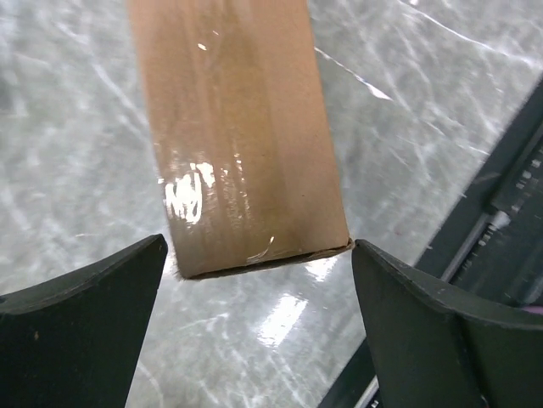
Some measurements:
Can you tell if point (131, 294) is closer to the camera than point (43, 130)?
Yes
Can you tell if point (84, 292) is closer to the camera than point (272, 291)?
Yes
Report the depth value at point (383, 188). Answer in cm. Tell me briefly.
Somewhere near 29.8 centimetres.
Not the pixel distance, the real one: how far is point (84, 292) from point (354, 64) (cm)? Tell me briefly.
They're about 28.3 centimetres apart.
